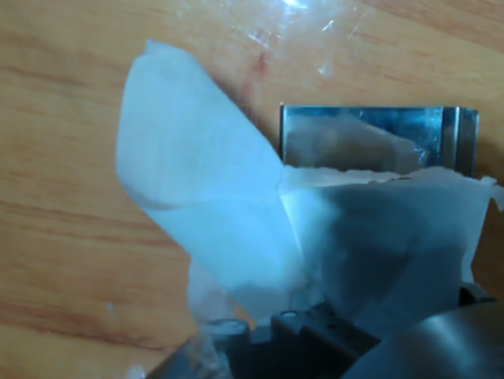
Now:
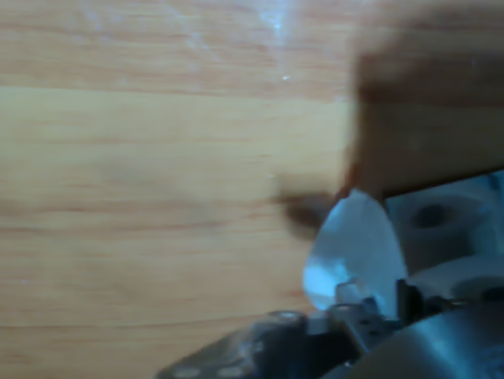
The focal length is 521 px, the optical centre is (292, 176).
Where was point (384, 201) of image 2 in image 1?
[284, 111]
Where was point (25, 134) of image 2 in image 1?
out of view
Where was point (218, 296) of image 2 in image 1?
[52, 178]
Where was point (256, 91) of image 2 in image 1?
out of view
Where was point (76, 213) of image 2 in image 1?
out of view
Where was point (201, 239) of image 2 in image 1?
[49, 97]
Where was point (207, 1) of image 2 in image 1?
out of view
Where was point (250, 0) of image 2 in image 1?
out of view
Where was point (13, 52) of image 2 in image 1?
out of view
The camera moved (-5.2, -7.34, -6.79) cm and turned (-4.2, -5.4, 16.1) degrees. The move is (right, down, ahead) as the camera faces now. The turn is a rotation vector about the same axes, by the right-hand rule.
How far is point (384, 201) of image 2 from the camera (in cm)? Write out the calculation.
Same point in image 1: (284, 111)
Lens distortion: small
With the camera's turn undone = (284, 111) rotated by (4.2, 5.4, -16.1) degrees = (309, 70)
Shift in y = 70 - 201 = -131 px
Pixels from centre = 70 - 176 = -106 px
Depth = (focal length · move down - pixels from centre · move ahead) / shift = (521 · (-7.34) - (-106) · (-6.79)) / (-131) = (-3824.14 - 719.74) / (-131) = -4543.88 / (-131) = 34.7 cm
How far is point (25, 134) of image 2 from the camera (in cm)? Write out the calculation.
Same point in image 1: out of view, so can't triangulate
Estimated depth ≈ 34.6 cm
